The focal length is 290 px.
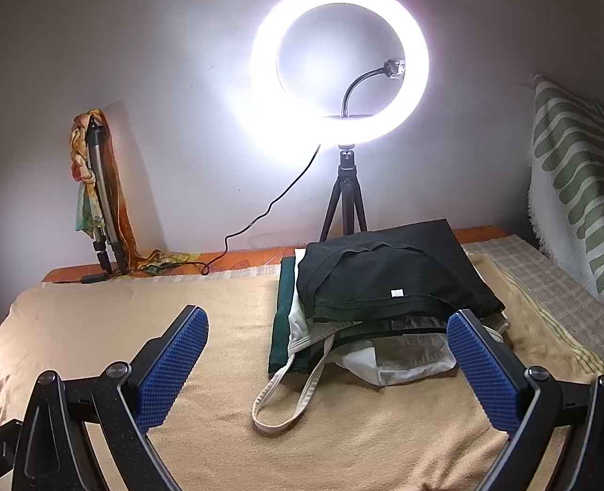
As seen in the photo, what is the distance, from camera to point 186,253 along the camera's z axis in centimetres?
57.2

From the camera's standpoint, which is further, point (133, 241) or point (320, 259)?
point (133, 241)

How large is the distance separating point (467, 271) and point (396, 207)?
26.1 cm

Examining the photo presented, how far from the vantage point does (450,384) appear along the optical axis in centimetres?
25.8

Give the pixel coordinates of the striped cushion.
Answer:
(583, 193)

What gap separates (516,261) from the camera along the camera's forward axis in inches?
17.79

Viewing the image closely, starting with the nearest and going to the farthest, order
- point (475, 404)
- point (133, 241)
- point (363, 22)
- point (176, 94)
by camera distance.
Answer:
point (475, 404)
point (363, 22)
point (176, 94)
point (133, 241)

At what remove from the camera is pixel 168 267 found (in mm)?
529

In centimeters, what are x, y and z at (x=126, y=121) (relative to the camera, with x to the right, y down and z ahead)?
(-33.7, -22.5, 43.5)

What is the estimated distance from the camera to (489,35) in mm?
389

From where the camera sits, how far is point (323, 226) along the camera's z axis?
56.1cm

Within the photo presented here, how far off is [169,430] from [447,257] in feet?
1.306

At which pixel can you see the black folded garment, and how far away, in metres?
(384, 279), 0.323 metres

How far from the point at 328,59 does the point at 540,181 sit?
521mm

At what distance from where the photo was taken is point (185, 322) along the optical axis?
9.1cm

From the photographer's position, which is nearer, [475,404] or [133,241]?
[475,404]

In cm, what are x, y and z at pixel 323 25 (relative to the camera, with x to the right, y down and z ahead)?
(2.7, -34.2, 35.7)

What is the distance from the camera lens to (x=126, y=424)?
47 mm

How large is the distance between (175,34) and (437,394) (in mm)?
651
